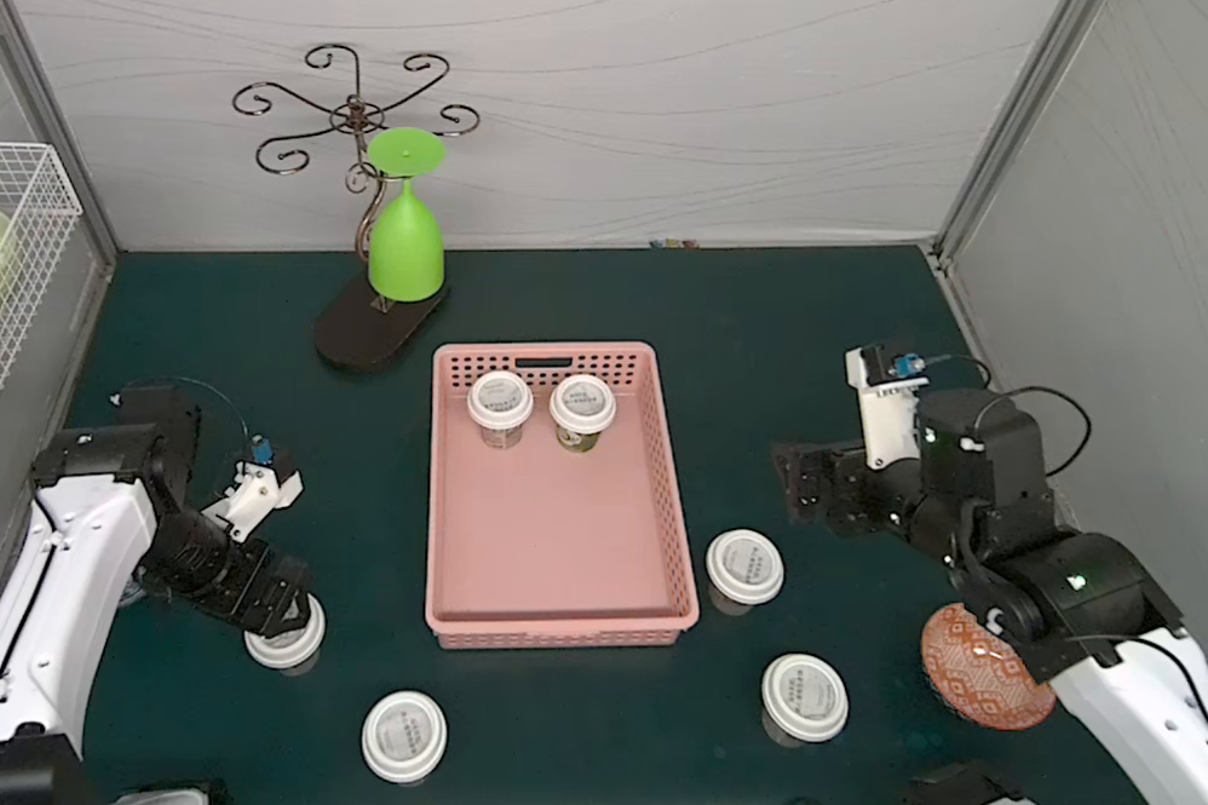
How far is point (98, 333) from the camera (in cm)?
114.2
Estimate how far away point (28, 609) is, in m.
0.475
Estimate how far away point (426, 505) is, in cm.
89.2
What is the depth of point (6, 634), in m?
0.461
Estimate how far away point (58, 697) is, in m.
0.440
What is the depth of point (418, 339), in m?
1.131
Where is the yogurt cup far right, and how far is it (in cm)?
(582, 404), 99.7 cm
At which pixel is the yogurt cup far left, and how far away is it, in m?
(501, 401), 0.992 m
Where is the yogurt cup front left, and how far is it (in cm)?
(403, 737), 76.5 cm
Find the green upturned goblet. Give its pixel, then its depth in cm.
(408, 272), 93.1 cm
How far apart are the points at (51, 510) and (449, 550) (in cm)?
48.3
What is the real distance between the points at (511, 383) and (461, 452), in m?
0.101
